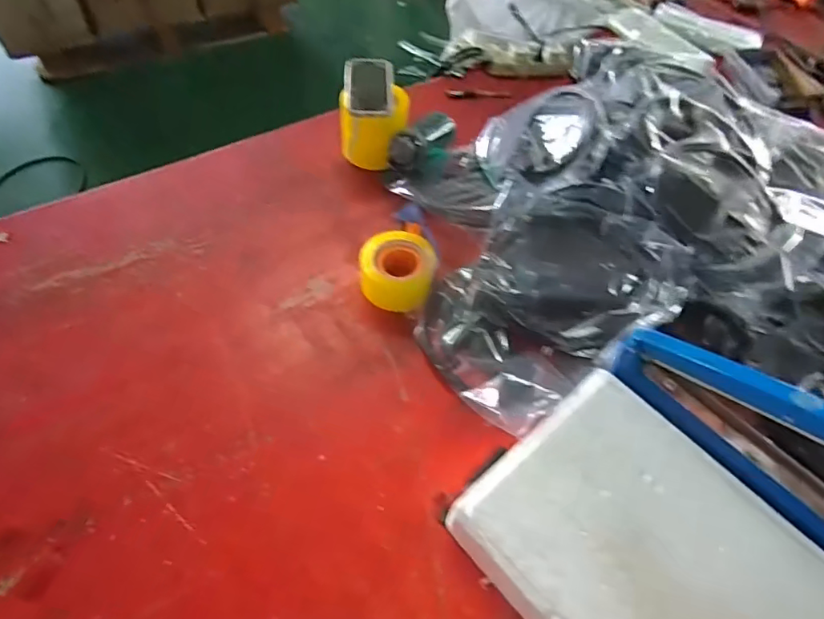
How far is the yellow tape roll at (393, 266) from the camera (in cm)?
80.3
